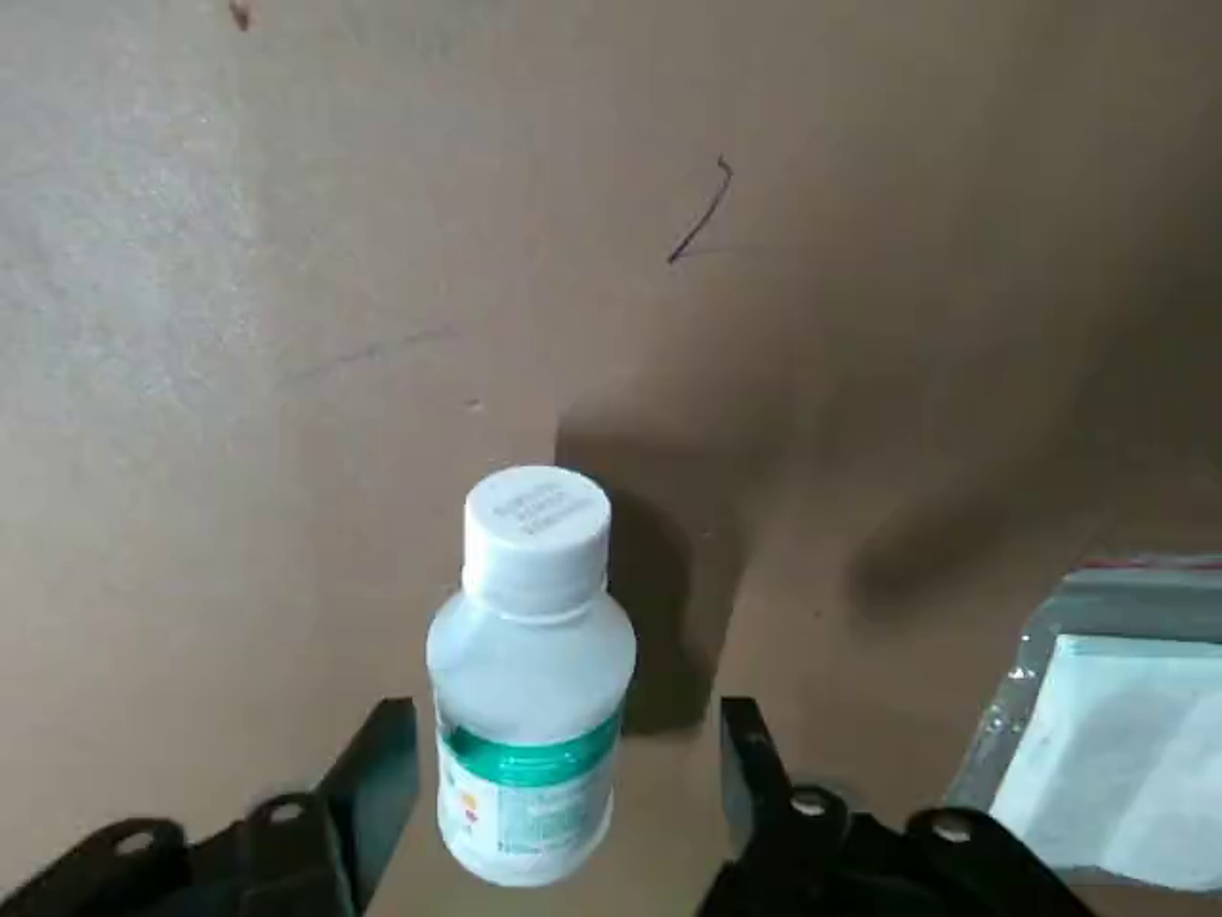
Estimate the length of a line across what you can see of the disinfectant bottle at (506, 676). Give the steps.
Actual size ≈ 4.1 cm
Opposite edges: (432, 676), (629, 676)
Size in the image = 629 − 432 = 197 px
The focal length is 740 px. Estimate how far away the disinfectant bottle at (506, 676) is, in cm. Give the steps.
Depth = focal length × actual size ÷ size in the image = 740 × 4.1 ÷ 197 = 15.4 cm
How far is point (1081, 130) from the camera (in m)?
0.122
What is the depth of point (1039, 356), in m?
0.142
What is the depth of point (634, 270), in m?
0.141
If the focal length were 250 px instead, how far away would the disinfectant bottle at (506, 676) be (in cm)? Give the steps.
Depth = focal length × actual size ÷ size in the image = 250 × 4.1 ÷ 197 = 5.2 cm
